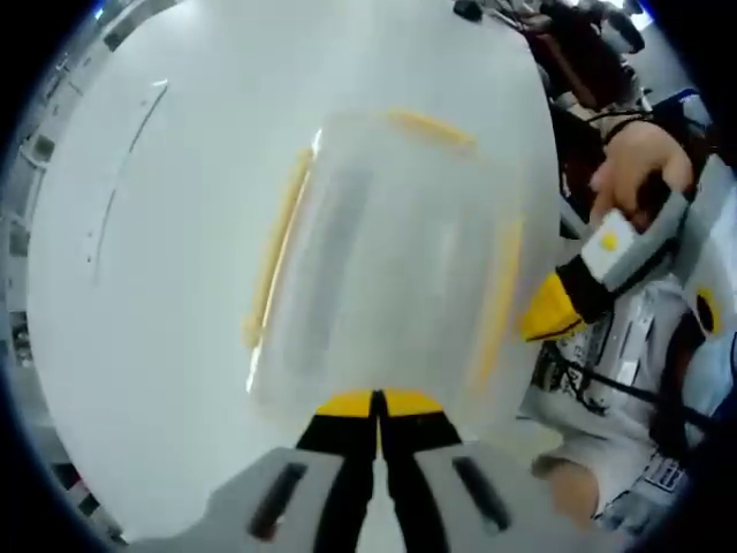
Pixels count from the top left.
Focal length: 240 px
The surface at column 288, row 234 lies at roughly 7.2 inches from the camera.
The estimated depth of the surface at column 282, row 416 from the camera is 7.1 inches.
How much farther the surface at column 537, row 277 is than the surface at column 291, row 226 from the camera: 1.3 inches.
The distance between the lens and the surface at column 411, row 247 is 7.8 inches.
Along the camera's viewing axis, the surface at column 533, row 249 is 8.5 inches out.
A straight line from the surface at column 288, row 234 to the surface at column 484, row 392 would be 9.2 inches long.
